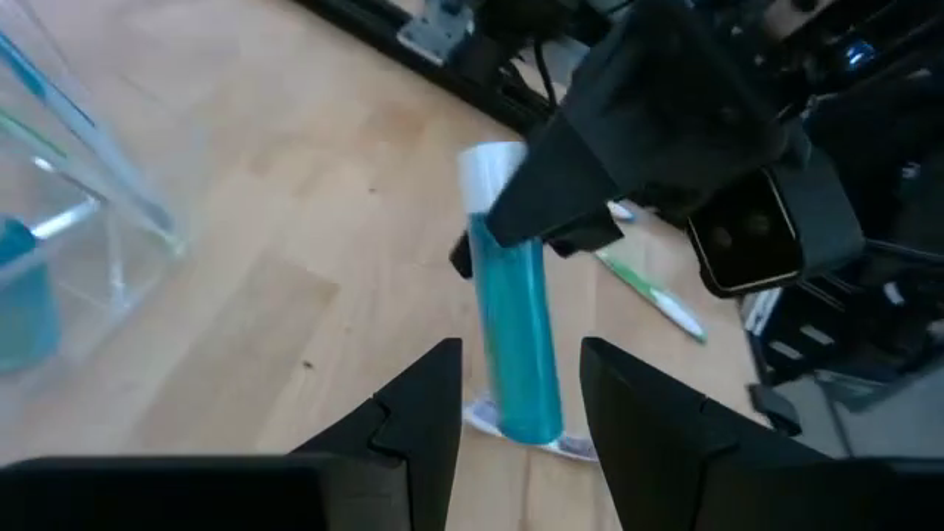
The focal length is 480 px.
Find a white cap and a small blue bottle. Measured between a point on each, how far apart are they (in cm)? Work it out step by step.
White cap: at (490, 161), depth ≈ 13.8 cm
Small blue bottle: at (506, 267), depth ≈ 13.6 cm
Gap in the image plane ≈ 3.1 cm
Depth gap = 13.8 − 13.6 = 0.2 cm
Distance = √(gap in the image plane² + depth gap²) = √(3.1² + 0.2²) = 3.1 cm
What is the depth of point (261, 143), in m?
0.324
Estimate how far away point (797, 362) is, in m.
0.636
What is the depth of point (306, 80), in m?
0.388
